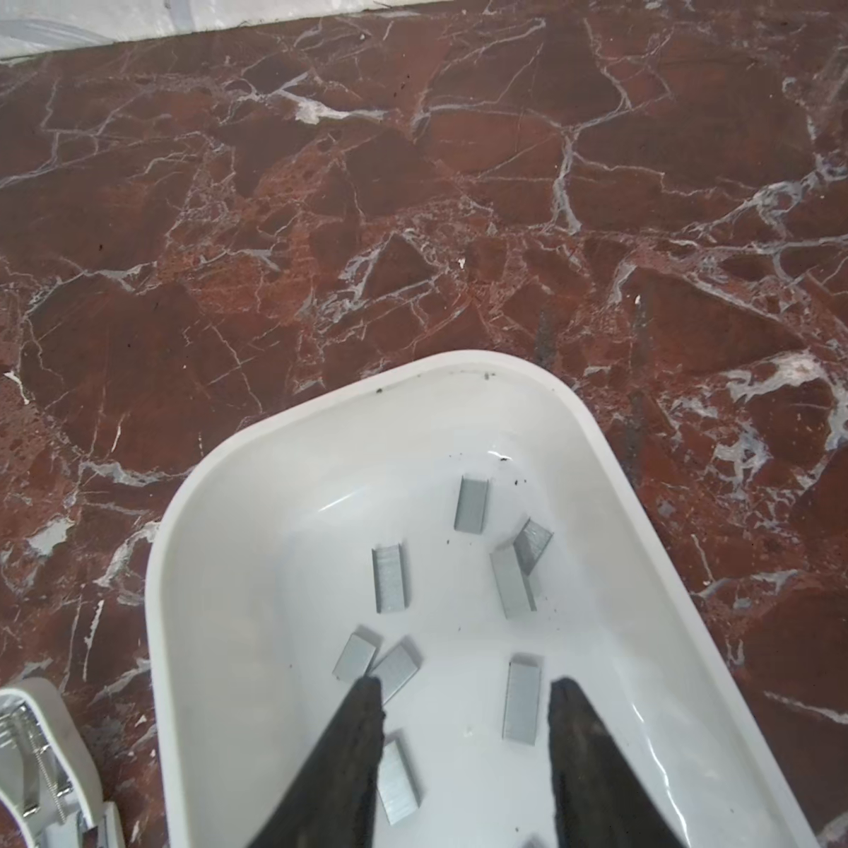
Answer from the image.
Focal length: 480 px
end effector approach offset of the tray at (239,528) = 9.6 cm
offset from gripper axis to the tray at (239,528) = 8.7 cm to the left / 3.5 cm down
